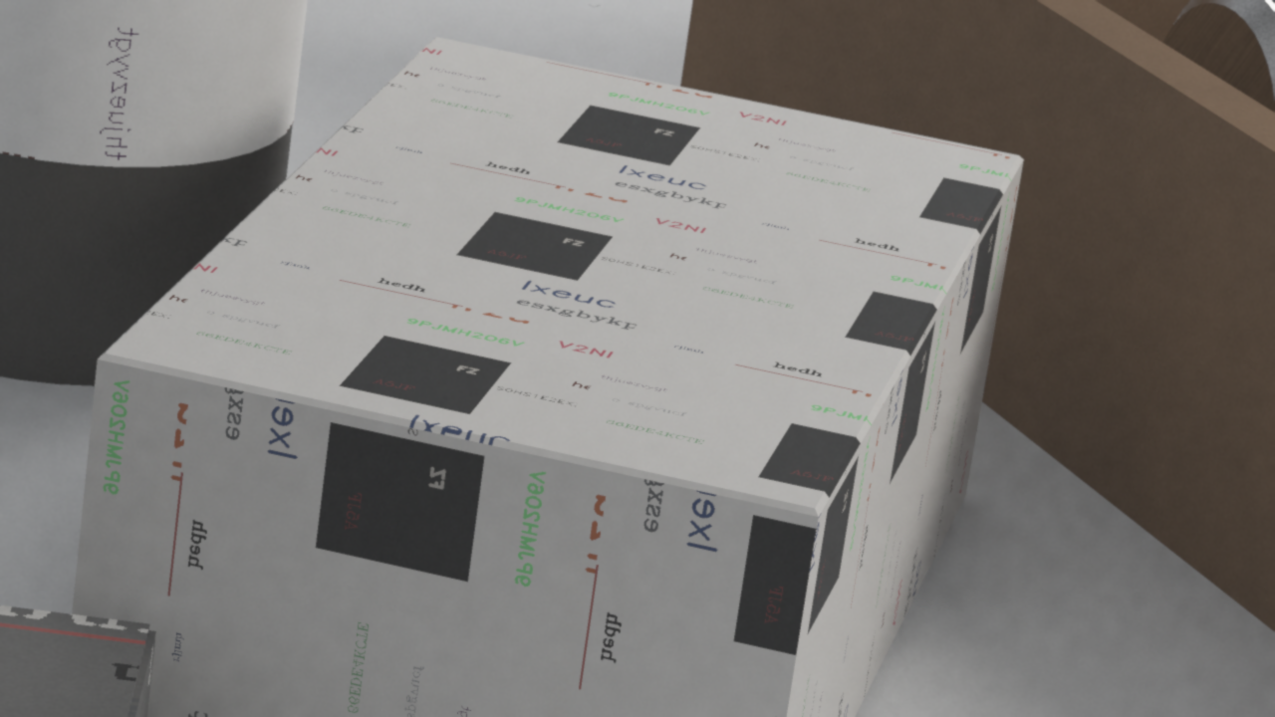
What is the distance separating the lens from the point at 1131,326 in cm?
83.3

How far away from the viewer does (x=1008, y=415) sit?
871 millimetres

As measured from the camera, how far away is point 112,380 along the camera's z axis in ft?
2.215

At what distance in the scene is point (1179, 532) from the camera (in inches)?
32.40

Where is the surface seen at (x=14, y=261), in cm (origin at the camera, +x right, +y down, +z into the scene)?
(-10.5, -1.6, 82.0)

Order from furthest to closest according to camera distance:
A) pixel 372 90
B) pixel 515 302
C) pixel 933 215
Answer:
pixel 372 90, pixel 933 215, pixel 515 302

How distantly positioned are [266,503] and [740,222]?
0.117 metres

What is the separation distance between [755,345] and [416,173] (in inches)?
3.04

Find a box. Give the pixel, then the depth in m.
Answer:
(552,408), 0.678 m

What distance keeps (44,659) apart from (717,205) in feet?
0.507

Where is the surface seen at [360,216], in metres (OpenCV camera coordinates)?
(-0.042, -0.022, 0.740)

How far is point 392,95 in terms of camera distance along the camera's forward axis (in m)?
0.797

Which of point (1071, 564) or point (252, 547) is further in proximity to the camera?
point (1071, 564)

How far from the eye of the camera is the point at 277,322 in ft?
2.279

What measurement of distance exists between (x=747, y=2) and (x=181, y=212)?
0.550ft

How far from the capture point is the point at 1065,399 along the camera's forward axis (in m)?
0.854

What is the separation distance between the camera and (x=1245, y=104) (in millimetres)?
815

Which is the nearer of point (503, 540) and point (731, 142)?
point (503, 540)
